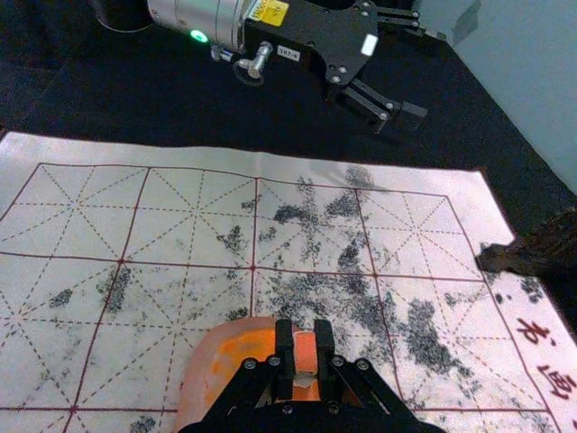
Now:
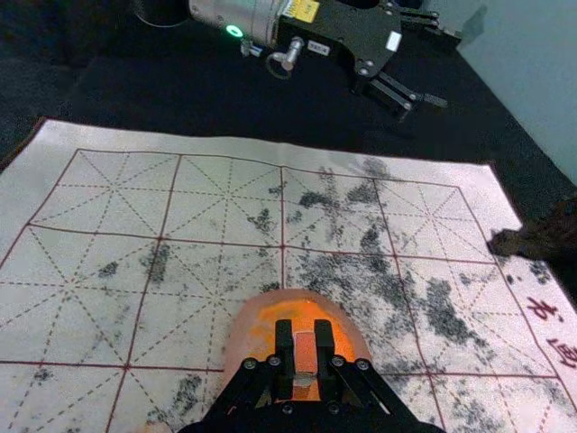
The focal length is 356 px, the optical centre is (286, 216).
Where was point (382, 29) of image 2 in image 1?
[357, 32]
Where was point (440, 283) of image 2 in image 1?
[423, 305]
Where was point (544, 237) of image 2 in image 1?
[535, 253]
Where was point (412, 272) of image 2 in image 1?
[393, 293]
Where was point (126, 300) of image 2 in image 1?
[78, 333]
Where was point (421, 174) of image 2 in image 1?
[407, 183]
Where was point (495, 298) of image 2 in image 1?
[482, 320]
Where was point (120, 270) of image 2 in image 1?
[74, 298]
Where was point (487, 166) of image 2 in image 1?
[478, 172]
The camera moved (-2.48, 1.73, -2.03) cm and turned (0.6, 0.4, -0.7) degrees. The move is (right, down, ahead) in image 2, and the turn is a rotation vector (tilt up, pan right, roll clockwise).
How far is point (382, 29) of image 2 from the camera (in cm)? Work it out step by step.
Same point in image 1: (357, 32)
Lens distortion: small
Without the rotation = (357, 32) rotated by (-0.6, -0.4, 0.7) degrees = (356, 38)
Parallax in x = 356 - 382 = -26 px
Pixels from centre = 356 - 286 = 70 px
Depth = (focal length * move right - pixels from centre * move ahead) / parallax = (356 * (-2.48) - 70 * (-2.03)) / (-26) = (-882.88 - (-142.1)) / (-26) = -740.78 / (-26) = 28.5 cm
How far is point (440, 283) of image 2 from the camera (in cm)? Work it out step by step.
Same point in image 1: (423, 305)
Lens distortion: small
Without the rotation = (423, 305) rotated by (-0.6, -0.4, 0.7) degrees = (419, 310)
Parallax in y = 310 - 283 = 27 px
Pixels from centre = 310 - 216 = 94 px
Depth = (focal length * move down - pixels from centre * move ahead) / parallax = (356 * 1.73 - 94 * (-2.03)) / 27 = (615.88 - (-190.82)) / 27 = 806.7 / 27 = 29.9 cm
